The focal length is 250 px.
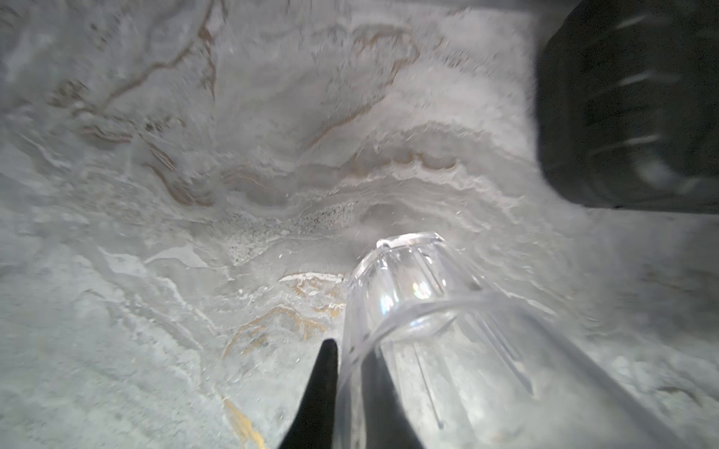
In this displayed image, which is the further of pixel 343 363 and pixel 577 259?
pixel 577 259

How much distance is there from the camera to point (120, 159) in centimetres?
16.4

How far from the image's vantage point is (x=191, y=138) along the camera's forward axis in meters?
0.171

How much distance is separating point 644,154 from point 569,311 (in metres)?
0.112

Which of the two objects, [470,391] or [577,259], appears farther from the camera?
[577,259]

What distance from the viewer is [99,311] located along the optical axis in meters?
0.154

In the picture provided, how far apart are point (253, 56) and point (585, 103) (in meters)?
0.225

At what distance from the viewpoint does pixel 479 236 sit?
187mm

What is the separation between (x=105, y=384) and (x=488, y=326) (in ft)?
0.810

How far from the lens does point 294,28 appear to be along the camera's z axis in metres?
0.187

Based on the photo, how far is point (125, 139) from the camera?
0.545ft

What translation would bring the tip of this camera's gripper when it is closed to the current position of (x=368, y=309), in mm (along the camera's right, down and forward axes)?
(10, 11, 75)

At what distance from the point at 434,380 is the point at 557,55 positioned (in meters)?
0.234

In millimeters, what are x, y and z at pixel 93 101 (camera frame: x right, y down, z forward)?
(-172, -68, 166)

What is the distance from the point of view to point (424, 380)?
0.555 ft

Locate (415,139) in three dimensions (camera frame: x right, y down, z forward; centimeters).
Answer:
(4.6, -5.1, 18.9)

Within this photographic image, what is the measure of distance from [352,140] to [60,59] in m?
0.200

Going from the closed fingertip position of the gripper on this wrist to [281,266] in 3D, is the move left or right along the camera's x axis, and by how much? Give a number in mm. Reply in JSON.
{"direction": "left", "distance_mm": 49}

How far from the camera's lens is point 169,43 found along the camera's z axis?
176 millimetres

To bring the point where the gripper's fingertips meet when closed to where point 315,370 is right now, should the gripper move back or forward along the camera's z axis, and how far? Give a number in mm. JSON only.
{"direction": "back", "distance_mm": 18}

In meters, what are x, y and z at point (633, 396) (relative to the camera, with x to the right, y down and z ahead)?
(0.208, 0.129, 0.188)

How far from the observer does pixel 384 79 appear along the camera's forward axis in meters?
0.191

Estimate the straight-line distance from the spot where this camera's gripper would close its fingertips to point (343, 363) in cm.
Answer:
7.8

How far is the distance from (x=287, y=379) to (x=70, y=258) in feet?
0.497
